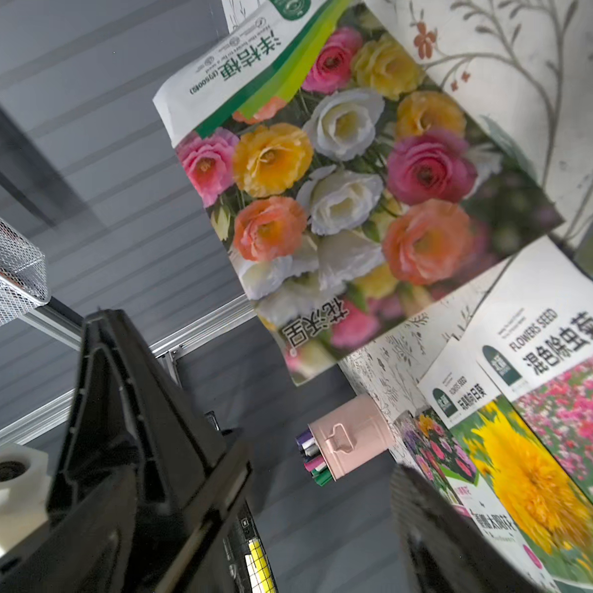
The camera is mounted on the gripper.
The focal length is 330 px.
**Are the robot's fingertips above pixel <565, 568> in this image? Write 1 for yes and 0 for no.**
1.

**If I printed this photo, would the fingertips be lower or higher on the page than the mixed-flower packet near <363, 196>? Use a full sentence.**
In the photo, the fingertips appear lower than the mixed-flower packet near <363, 196>.

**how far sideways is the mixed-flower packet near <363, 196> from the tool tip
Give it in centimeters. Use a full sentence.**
To line the gripper up with the mixed-flower packet near <363, 196>, it needs to move 3.9 centimeters to the right.

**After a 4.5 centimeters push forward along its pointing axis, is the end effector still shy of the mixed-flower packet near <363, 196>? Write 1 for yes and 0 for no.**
1

